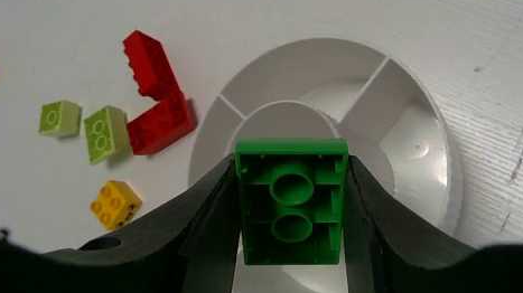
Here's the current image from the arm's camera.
> If this photo were turned upside down, would the small green lego located at (106, 135) show up to the left or right of the green brick located at (291, 178)?
A. left
B. right
B. right
> Assuming identical actual sizes, which would cover more pixels: the small green lego located at (106, 135) or the green brick located at (291, 178)?
A. the small green lego
B. the green brick
B. the green brick
> Would the green brick located at (291, 178) need a longer hook than the small green lego located at (106, 135) to pull it in to the camera?
A. no
B. yes
A. no
> Suppose a robot must pull the white round dish located at (369, 102), not push it, so it lines up with the image centre. Which side of the white round dish located at (369, 102) should the gripper hold, right or left?
A. left
B. right
A. left
> A crop window is centered on the green brick located at (291, 178). To re-center it on the small green lego located at (106, 135), which way should it slide, left or right?
A. left
B. right
A. left
